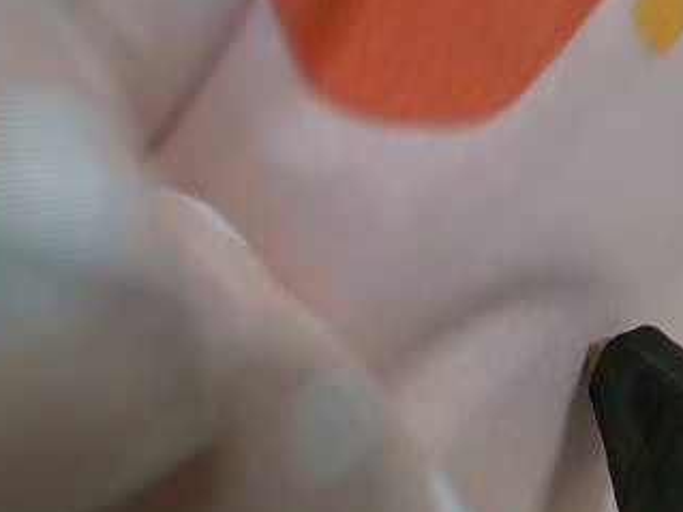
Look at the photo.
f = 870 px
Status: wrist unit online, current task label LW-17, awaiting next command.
Q: What's the distance to the spot at pixel [544, 502] from the camera position? Tell me briefly.
A: Estimated at 4 inches.
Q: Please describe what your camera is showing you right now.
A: I see a very close, blurry view of pale, pinkish-white material that looks like folded cloth, with an orange patch at the top and a bit of yellow in the top right corner. A dark, blunt-tipped piece, probably part of my gripper, comes in at the lower right. The lower left is filled by an out-of-focus pale shape.
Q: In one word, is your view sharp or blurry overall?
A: Blurry
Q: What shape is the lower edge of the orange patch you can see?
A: Rounded, like a curve
Q: Quick one: depth of the bulging cloth located at [418, 181]? Tell me briefly.
A: Roughly 4 inches.
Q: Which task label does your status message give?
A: LW-17
Q: Identify the one closer to the camera: the spot at pixel [452, 232] or the spot at pixel [238, 423]. Tell me briefly.
A: Should be the spot at pixel [238, 423].
Q: What's the camera's distance to the spot at pixel [405, 365]? Tell me briefly.
A: The depth is 4 inches.
